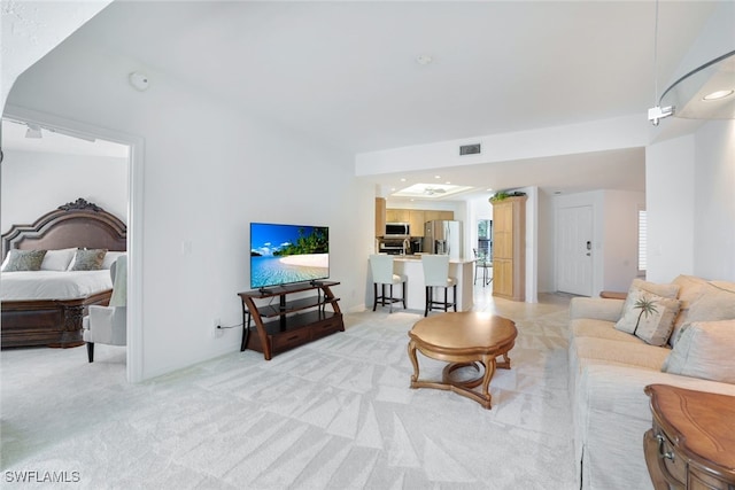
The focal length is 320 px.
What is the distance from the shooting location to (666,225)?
331 centimetres

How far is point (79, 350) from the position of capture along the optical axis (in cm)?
349

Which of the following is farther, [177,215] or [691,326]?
[177,215]

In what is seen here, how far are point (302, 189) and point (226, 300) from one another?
5.72ft

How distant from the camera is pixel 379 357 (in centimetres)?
327

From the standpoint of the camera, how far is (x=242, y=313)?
354 centimetres

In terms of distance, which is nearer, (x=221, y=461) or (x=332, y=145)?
(x=221, y=461)

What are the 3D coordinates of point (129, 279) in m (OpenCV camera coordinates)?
(-1.96, 0.28, 2.63)

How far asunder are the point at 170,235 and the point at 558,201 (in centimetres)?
774

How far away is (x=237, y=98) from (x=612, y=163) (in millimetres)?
4729

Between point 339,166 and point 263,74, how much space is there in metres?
2.37

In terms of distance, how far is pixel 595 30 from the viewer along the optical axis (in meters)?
2.11

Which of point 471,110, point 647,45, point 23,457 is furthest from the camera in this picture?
point 471,110

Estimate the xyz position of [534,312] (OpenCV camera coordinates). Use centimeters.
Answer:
(276, 112, 529)

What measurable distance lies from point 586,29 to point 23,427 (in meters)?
4.45

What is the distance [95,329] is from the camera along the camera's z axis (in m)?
3.02

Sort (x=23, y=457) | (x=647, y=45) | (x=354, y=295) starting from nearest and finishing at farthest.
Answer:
(x=23, y=457), (x=647, y=45), (x=354, y=295)

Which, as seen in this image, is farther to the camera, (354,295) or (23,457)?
(354,295)

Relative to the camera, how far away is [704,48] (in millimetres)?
2096

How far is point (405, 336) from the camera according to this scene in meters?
3.97

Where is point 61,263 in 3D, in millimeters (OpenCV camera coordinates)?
(-4470, 268, 4684)

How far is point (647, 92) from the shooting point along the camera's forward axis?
2961mm

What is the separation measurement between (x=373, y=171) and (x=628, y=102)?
320cm
